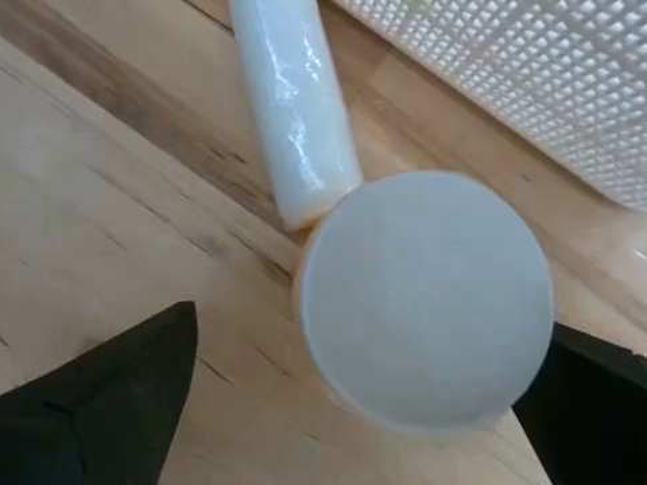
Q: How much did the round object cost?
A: The photo can't tell.
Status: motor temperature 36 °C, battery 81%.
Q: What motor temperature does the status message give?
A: 36 °C
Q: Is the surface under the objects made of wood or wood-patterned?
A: Yes, it is.
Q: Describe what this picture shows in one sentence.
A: A round white-topped object and a shiny white cylindrical object sit on a wooden surface, with a white textured item in the top right corner and dark gripper fingers at the lower edges.
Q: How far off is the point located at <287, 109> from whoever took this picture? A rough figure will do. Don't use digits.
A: five inches
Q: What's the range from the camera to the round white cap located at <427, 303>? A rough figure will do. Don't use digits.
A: three inches
